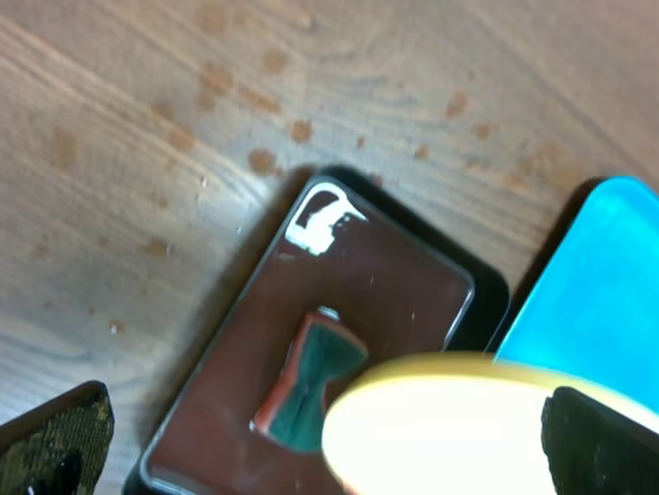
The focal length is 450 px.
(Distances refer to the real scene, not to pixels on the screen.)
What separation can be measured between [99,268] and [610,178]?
43.5 cm

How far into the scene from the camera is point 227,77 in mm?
312

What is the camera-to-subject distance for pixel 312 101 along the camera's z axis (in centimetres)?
33.1

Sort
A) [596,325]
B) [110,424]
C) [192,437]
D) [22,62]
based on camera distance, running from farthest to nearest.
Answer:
[596,325] → [192,437] → [22,62] → [110,424]

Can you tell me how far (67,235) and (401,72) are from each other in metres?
0.268

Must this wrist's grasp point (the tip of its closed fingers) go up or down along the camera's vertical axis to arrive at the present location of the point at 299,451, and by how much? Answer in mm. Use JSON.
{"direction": "down", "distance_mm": 115}

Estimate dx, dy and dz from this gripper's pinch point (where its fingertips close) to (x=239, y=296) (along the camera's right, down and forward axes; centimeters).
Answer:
(-6.4, 0.1, 22.7)

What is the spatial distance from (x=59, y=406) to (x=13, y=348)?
26.3 cm

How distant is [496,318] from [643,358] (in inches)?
7.84

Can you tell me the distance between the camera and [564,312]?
0.410 metres

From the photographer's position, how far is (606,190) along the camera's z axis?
0.405 metres

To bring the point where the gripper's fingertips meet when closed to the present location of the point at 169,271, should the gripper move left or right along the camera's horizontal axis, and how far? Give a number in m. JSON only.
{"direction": "left", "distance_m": 0.110}

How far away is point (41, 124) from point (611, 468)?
330 mm

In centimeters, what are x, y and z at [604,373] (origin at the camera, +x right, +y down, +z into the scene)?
(26.8, 12.2, 43.0)

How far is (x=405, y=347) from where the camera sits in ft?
1.196

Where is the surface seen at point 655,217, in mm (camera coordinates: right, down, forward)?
(313, -28, 424)

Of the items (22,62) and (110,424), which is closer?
(110,424)

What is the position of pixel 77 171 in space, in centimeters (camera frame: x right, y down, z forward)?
(-16.4, -5.0, 28.9)

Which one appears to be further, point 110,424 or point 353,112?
point 353,112

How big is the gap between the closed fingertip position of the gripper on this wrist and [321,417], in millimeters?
251

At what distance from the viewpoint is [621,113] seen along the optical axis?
41.5cm

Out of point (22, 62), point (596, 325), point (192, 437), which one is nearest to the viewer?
point (22, 62)

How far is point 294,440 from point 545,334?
0.803ft

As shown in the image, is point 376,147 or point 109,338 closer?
point 109,338

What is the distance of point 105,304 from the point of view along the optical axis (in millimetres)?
300

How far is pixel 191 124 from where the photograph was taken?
30.7cm

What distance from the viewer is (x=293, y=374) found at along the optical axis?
0.325 metres
